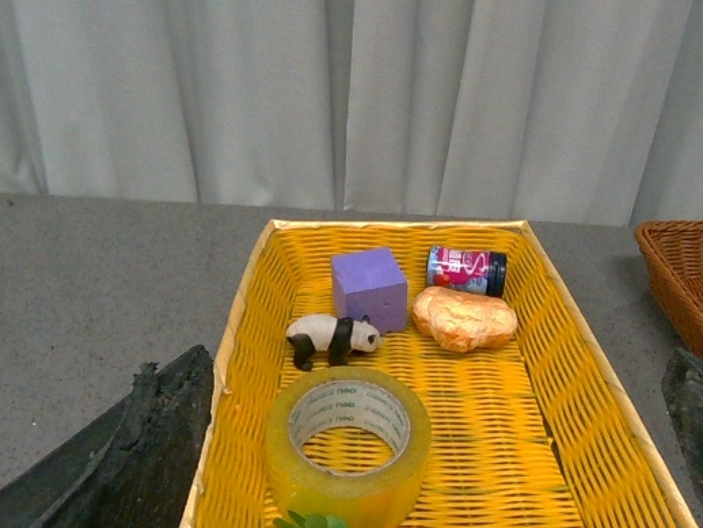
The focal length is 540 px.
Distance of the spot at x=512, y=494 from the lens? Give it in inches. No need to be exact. 15
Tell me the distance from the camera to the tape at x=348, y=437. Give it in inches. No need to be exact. 16
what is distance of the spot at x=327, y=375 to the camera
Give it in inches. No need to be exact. 16
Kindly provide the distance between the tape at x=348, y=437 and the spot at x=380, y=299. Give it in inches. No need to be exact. 5
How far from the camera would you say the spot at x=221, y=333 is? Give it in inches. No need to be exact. 20
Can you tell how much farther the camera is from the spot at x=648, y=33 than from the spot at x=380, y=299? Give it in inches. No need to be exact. 4
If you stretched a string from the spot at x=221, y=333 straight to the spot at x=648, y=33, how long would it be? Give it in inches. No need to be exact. 22
